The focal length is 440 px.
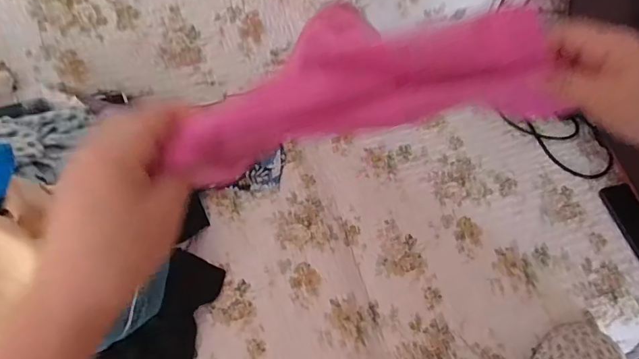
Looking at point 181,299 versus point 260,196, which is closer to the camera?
point 181,299

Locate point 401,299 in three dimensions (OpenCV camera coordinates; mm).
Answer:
(128, 187, 684)

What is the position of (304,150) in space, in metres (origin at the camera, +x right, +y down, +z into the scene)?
(-0.027, -0.055, 0.837)

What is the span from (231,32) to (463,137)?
1.528 ft

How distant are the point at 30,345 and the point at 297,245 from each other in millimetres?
540

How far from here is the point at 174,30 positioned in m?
0.705

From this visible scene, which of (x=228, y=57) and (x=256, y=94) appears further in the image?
(x=228, y=57)

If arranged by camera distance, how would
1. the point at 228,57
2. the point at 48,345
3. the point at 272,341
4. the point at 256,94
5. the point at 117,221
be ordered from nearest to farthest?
the point at 48,345
the point at 117,221
the point at 256,94
the point at 272,341
the point at 228,57

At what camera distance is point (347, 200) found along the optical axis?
2.571 feet

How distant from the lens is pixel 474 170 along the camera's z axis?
795 millimetres

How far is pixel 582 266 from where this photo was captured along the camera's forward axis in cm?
68.9

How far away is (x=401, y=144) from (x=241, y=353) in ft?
1.494

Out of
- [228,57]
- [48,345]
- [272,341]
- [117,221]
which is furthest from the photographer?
[228,57]

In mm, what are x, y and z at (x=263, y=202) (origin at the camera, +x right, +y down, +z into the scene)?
(-97, 40, 777)

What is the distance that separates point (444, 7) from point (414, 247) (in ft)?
1.435

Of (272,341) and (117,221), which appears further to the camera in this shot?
(272,341)

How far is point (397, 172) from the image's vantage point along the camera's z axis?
80.3 centimetres

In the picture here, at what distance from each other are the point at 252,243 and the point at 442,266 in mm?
315

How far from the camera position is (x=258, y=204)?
77.5 cm

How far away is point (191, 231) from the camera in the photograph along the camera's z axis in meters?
0.736

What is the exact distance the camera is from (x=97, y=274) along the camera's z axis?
0.222 m

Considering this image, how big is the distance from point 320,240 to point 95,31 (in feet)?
1.556

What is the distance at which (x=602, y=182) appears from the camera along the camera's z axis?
2.509 feet
